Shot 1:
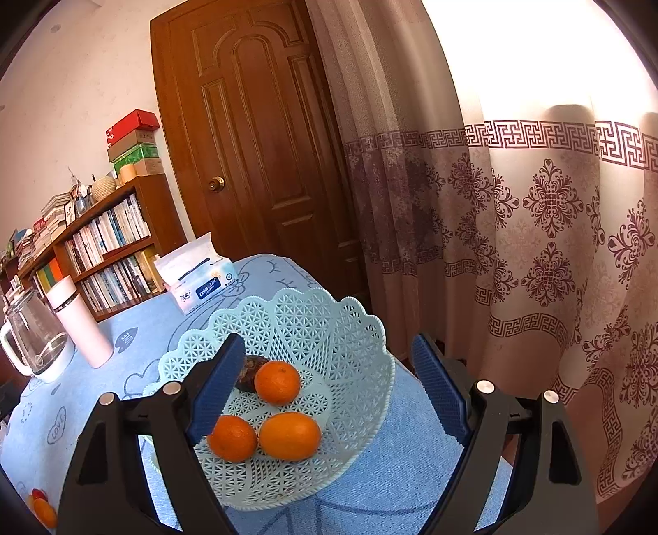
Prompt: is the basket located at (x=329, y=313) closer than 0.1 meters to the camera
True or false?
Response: False

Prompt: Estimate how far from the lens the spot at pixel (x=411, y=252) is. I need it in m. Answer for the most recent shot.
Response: ~0.750 meters

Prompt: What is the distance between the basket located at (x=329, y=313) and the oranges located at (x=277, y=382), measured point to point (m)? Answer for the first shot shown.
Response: ~0.083 meters

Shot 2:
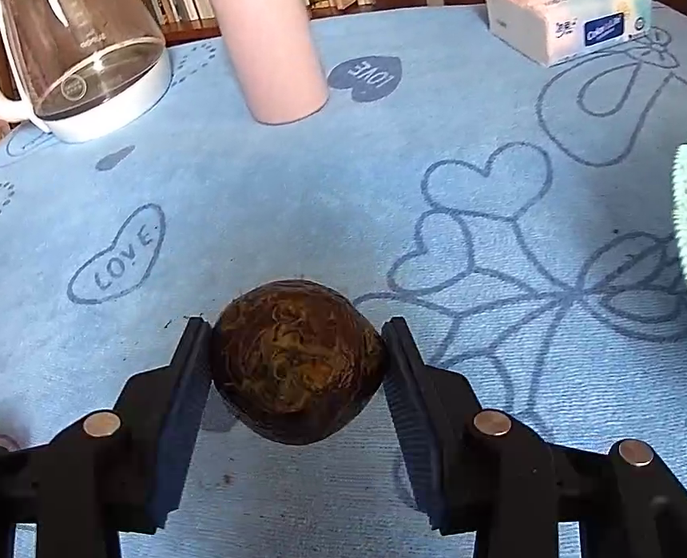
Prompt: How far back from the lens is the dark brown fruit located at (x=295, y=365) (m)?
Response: ~0.105 meters

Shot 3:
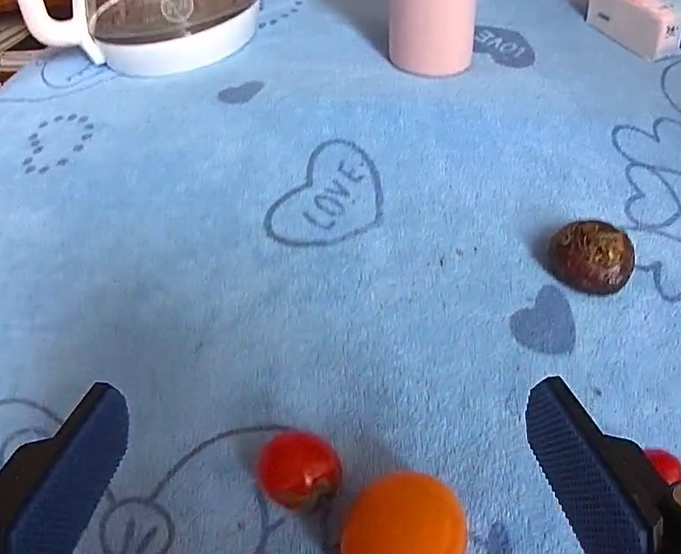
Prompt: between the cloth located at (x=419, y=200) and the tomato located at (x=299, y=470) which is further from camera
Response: The cloth

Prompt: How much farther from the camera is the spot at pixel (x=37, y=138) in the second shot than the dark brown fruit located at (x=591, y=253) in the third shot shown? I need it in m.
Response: 0.202 meters

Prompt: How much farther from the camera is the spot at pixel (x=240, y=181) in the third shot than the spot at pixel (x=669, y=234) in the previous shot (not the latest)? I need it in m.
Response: 0.075 meters

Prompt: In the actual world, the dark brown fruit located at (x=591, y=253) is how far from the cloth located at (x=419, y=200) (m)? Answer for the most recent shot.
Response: ~0.093 meters

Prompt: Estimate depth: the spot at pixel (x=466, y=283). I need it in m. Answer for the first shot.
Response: ~0.732 meters

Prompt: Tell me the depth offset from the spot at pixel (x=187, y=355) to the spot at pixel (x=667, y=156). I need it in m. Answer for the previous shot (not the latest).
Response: ~0.139 meters

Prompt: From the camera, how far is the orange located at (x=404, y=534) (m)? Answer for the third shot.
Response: ~0.137 meters

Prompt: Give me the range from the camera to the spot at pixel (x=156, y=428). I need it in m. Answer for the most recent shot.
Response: ~0.189 meters

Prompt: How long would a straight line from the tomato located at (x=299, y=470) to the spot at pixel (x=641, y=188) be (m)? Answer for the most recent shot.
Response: ~0.244 meters

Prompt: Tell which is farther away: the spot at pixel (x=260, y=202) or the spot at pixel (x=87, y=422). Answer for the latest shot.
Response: The spot at pixel (x=260, y=202)

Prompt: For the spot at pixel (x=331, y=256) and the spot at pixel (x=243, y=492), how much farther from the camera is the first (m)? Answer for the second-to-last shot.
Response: ~0.073 meters

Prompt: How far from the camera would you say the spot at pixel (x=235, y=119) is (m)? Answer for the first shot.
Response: ~0.931 meters

